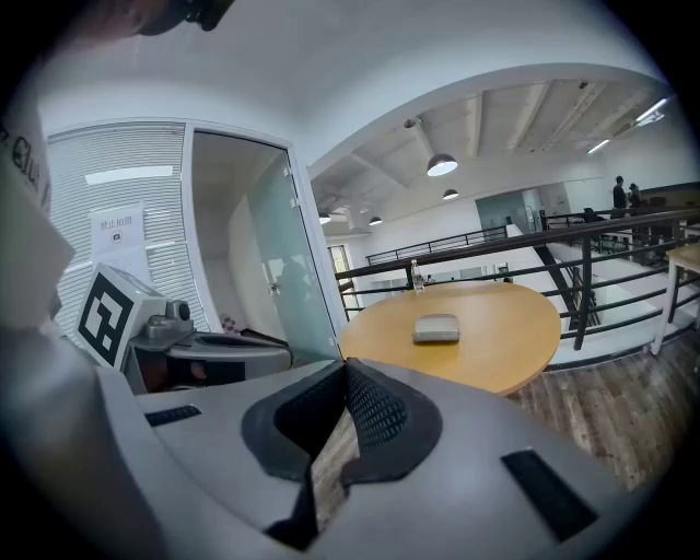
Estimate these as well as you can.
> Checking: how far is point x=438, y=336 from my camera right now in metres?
about 0.5 meters
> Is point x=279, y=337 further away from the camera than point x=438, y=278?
nope
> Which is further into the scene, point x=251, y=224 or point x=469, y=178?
point x=469, y=178
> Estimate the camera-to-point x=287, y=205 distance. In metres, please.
about 1.5 meters
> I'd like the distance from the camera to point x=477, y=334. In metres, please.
about 0.5 meters
